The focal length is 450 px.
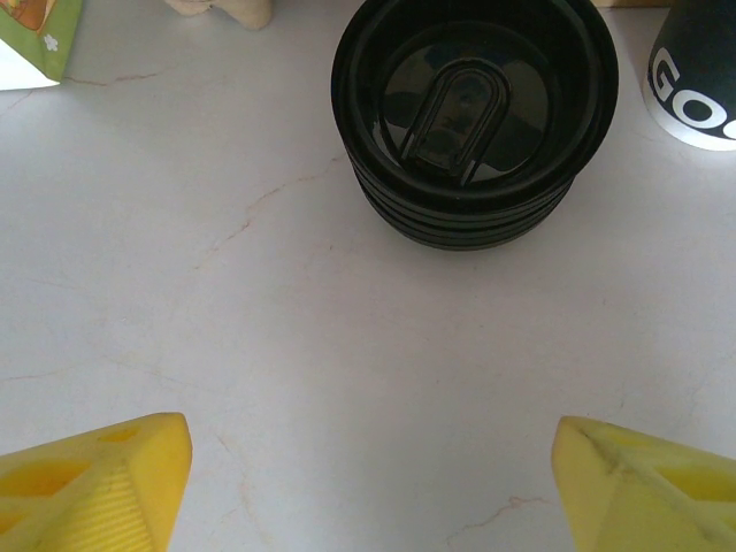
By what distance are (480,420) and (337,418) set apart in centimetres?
5.7

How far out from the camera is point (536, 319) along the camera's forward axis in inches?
7.23

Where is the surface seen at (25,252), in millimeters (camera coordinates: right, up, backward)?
(-175, 12, -230)

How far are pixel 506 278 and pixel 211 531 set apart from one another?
0.16m

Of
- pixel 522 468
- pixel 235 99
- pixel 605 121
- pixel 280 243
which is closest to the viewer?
pixel 605 121

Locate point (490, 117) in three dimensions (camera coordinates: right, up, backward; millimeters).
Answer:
(44, 55, -157)

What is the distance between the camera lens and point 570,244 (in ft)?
0.62

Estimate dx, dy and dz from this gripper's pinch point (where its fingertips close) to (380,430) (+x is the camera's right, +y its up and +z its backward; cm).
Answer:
(0.4, -2.9, -8.9)

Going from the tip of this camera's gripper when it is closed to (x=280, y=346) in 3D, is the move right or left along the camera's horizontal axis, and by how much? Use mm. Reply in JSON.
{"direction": "left", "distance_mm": 39}

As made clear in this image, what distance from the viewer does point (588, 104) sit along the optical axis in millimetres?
138

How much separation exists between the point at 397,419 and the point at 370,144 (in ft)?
0.35

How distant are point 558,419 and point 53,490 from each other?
162 millimetres

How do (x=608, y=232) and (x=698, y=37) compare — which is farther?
(x=608, y=232)

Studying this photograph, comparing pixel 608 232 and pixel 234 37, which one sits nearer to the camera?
pixel 608 232

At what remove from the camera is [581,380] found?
175 mm

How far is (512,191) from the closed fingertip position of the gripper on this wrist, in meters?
0.09

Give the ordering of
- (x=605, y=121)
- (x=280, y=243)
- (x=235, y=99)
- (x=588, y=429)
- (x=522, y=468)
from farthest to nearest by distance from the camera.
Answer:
1. (x=235, y=99)
2. (x=280, y=243)
3. (x=522, y=468)
4. (x=605, y=121)
5. (x=588, y=429)

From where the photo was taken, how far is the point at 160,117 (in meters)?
0.24

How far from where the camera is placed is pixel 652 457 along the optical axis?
0.237 feet

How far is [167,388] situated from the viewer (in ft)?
0.66

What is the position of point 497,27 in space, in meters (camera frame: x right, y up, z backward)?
(0.046, 0.087, -0.156)

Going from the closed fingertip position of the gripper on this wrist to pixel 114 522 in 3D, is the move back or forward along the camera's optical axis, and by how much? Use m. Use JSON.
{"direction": "back", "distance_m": 0.025}

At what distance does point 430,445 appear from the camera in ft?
0.58

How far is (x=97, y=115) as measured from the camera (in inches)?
9.64

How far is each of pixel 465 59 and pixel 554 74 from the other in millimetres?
31

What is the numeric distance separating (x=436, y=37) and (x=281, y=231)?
104mm

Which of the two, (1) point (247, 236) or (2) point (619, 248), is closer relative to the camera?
(2) point (619, 248)
